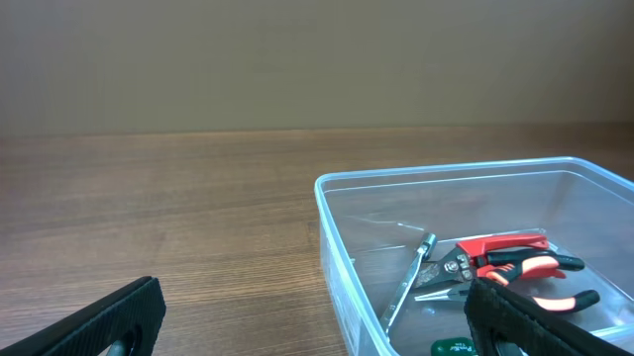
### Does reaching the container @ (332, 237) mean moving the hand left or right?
right

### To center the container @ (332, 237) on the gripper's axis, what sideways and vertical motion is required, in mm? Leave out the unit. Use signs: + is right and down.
[11, 66]

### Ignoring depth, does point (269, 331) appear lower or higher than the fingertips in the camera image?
lower

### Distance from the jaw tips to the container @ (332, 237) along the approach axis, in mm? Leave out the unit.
117

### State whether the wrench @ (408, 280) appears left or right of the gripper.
right

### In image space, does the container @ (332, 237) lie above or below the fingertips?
above

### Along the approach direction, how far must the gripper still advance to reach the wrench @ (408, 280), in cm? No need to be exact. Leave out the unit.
17

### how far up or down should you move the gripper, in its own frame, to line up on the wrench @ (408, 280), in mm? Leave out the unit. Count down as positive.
156

